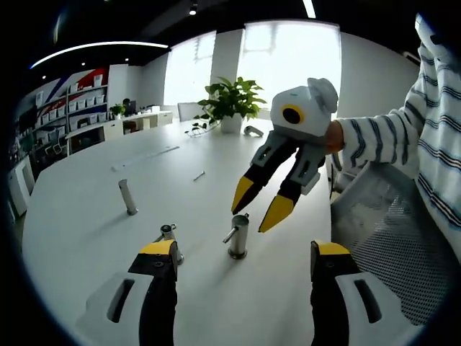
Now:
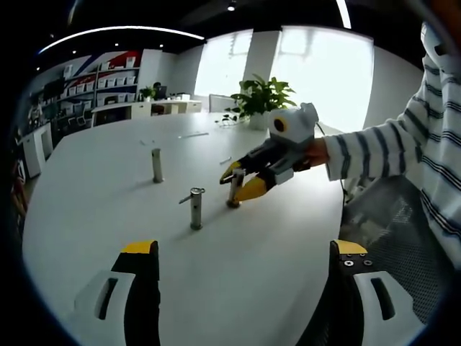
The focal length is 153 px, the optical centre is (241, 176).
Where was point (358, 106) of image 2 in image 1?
hidden
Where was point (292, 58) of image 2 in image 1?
[256, 55]
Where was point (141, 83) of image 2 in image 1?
[111, 101]
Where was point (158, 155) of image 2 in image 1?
[125, 186]
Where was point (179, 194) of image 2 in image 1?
[155, 226]
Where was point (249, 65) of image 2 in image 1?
[215, 67]
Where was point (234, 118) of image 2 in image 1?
[204, 126]
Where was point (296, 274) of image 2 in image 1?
[292, 291]
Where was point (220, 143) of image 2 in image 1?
[192, 155]
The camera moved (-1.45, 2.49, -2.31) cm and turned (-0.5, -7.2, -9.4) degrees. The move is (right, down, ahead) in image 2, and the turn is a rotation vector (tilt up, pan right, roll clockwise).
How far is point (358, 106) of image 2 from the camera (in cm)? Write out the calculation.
In image 1: hidden, so can't triangulate
Depth by eye ≈ 166.3 cm
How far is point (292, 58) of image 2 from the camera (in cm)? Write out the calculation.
In image 1: (256, 55)
Lens distortion: too large to triangulate
Depth by eye ≈ 202.9 cm
